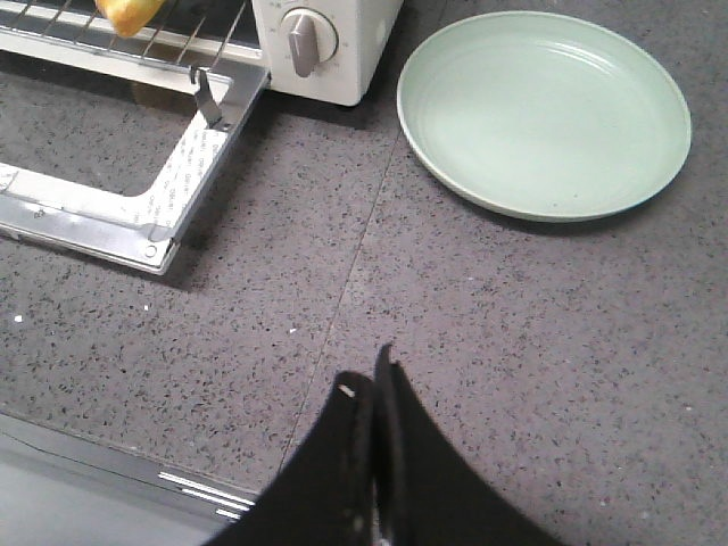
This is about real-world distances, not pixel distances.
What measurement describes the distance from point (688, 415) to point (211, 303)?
27.3cm

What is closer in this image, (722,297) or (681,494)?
(681,494)

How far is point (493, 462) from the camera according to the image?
28.9cm

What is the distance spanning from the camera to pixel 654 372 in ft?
1.030

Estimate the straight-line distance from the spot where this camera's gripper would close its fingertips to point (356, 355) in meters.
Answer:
0.204

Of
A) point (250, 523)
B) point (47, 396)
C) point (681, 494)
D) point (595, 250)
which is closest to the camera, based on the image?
point (250, 523)

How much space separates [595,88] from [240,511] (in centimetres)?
37.3

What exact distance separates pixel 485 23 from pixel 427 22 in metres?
0.060

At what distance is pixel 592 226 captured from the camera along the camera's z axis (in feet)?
1.200

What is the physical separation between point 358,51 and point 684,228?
23.7 cm

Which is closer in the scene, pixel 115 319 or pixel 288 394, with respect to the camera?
pixel 288 394

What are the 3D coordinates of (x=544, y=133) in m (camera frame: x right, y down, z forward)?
(0.131, -0.090, 0.402)

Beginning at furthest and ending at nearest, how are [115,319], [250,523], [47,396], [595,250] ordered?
[595,250] > [115,319] > [47,396] > [250,523]

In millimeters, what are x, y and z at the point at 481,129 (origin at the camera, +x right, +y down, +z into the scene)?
(87, -94, 404)

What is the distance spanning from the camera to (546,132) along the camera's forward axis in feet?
1.322

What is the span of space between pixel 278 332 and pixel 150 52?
8.68 inches

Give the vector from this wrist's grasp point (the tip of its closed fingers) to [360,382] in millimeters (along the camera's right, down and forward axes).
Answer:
(-3, -8, -9)

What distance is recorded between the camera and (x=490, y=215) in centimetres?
37.0

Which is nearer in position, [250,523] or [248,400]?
[250,523]

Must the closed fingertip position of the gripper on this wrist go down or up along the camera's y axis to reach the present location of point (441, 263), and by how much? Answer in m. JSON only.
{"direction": "up", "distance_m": 0.030}

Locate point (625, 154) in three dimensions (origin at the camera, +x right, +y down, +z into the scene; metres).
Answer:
(0.182, -0.073, 0.389)

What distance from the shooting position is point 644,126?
0.397 metres

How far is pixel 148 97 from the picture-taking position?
42.7 cm

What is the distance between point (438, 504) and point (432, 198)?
1.050 feet

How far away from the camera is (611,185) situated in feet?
1.227

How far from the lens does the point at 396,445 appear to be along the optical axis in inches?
3.29

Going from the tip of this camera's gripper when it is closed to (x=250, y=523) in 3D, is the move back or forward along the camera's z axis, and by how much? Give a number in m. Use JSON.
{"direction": "back", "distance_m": 0.051}
